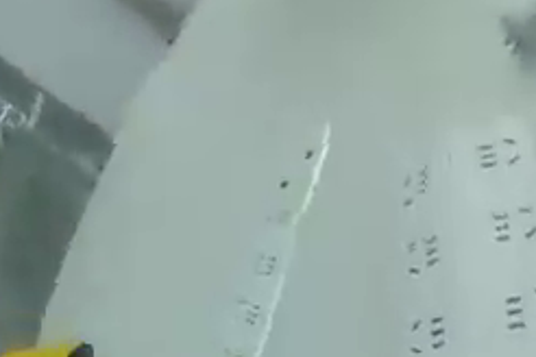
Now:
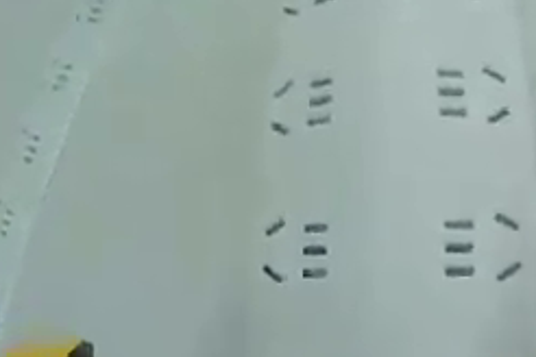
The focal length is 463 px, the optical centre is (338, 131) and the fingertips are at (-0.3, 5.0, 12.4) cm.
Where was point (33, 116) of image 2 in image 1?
[248, 292]
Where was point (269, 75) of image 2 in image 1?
[402, 243]
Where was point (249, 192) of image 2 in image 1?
[401, 314]
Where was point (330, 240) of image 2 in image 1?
[444, 325]
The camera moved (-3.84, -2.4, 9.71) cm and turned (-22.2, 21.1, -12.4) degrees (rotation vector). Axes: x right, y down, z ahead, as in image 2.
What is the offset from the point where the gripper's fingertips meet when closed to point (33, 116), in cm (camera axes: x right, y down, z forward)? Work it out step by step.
Same point in image 1: (248, 292)
Lens distortion: too large to triangulate
Estimated depth ~ 19.4 cm
Right of the camera ~ -15.2 cm
Down from the camera ~ -0.8 cm
From the fingertips = (right, down, depth) - fingertips = (-15.2, -0.8, 19.4) - (-0.3, 5.0, 12.4) = (-14.9, -5.8, 7.0) cm
Would closing now pinch that exact spot? no
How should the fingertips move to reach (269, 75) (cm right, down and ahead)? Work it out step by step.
Same point in image 1: (402, 243)
Lens distortion: too large to triangulate
Estimated depth ~ 17.5 cm
Right of the camera = (x - centre x) * depth / focal length = (269 - 338) * 17.5 / 463 = -2.6 cm
Down from the camera = (y - centre y) * depth / focal length = (75 - 131) * 17.5 / 463 = -2.1 cm
From the fingertips = (right, down, depth) - fingertips = (-2.6, -2.1, 17.5) - (-0.3, 5.0, 12.4) = (-2.3, -7.1, 5.1) cm
Would closing now pinch that exact spot? no
